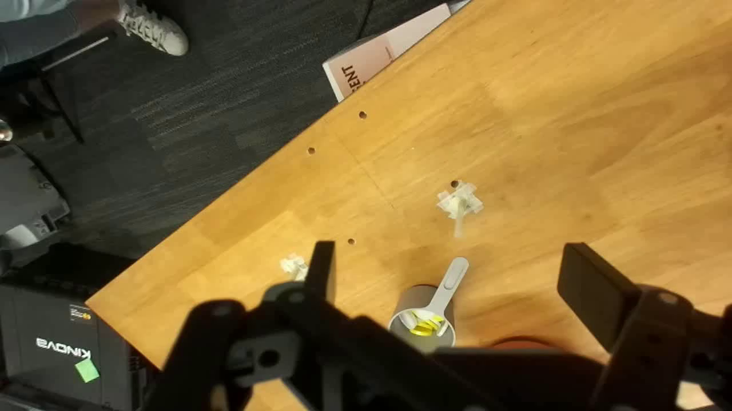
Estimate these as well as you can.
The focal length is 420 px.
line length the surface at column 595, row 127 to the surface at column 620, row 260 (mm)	166
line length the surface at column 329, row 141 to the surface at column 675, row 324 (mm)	429
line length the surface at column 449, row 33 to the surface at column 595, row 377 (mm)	389
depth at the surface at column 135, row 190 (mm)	1581
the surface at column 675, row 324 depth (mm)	99
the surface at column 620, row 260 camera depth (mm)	484
